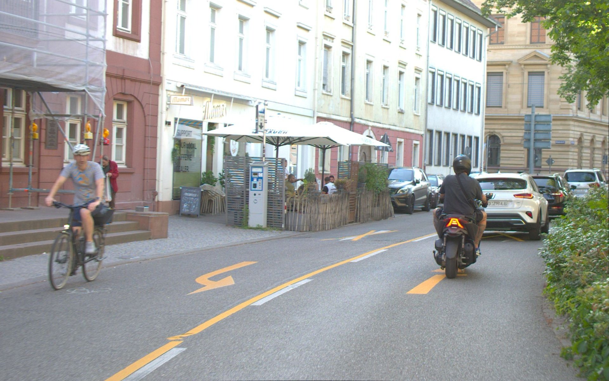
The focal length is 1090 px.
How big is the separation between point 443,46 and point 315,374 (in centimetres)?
5464

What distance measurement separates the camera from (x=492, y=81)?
72351 millimetres

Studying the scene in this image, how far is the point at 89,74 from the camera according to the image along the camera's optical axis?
2032cm

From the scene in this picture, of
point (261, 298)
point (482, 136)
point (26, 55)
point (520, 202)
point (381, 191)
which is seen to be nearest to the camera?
point (261, 298)

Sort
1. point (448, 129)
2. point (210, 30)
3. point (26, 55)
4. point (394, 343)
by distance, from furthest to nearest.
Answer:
1. point (448, 129)
2. point (210, 30)
3. point (26, 55)
4. point (394, 343)

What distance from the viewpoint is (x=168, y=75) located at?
28.9m

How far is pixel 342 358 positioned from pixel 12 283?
6.81m

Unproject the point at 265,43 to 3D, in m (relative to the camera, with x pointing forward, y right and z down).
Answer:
(36.50, -1.25, -4.78)

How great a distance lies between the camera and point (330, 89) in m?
44.3

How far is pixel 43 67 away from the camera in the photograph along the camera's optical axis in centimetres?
2193

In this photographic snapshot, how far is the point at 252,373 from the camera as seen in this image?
26.9 ft

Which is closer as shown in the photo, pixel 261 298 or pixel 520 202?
pixel 261 298

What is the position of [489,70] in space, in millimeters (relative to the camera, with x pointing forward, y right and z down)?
(71562, 12344, -7572)

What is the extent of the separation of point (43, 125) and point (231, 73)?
1214cm

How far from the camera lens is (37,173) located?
2237cm

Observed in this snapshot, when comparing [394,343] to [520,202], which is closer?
[394,343]

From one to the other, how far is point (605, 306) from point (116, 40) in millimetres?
15120

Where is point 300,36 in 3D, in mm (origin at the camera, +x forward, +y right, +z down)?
(40322, -88, -5530)

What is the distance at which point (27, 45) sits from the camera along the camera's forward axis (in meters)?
18.3

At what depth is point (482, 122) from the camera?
7040cm

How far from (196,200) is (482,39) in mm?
43657

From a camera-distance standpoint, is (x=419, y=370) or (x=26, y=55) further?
(x=26, y=55)

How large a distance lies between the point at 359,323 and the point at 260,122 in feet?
63.4
